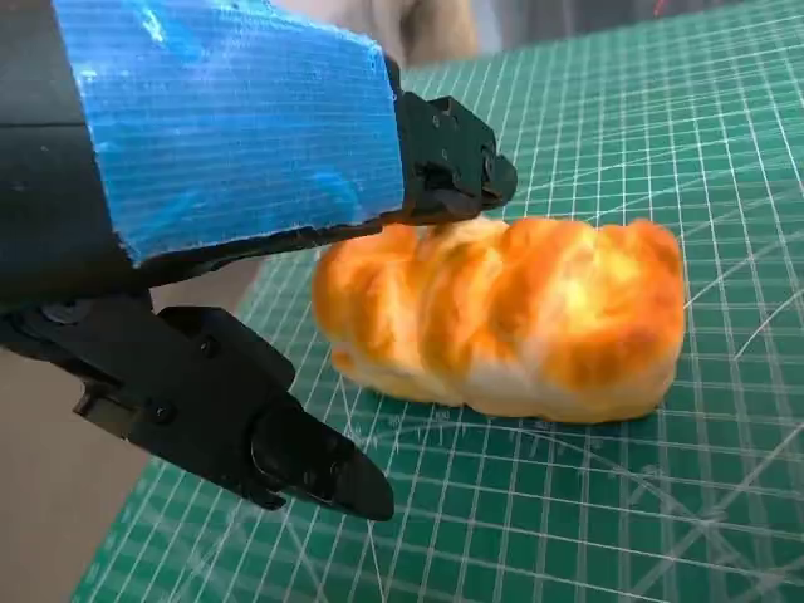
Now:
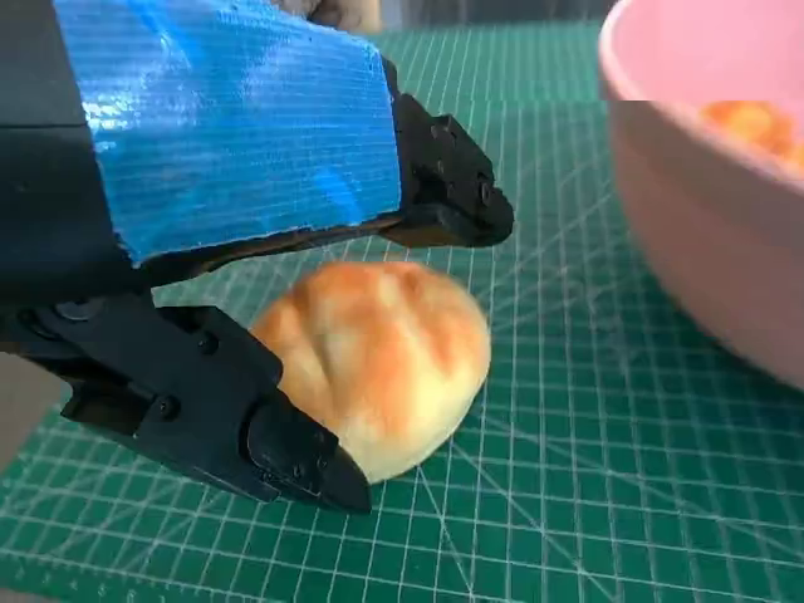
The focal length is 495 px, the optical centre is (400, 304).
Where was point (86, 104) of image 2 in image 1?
moved
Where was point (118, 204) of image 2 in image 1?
on the gripper
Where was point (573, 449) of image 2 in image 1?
out of view
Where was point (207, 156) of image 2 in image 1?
on the gripper
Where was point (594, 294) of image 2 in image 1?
out of view
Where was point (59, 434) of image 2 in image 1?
out of view
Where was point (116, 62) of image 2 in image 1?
moved
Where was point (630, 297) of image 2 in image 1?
out of view
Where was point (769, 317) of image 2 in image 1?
out of view
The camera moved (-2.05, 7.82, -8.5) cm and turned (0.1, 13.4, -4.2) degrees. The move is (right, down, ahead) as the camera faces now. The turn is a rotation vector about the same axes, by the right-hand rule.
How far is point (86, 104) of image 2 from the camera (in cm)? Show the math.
In image 1: it moved, so can't triangulate
Estimated depth ≈ 5.0 cm
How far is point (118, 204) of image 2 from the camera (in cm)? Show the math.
In image 1: it moves with the camera, so can't triangulate
Estimated depth ≈ 5.4 cm
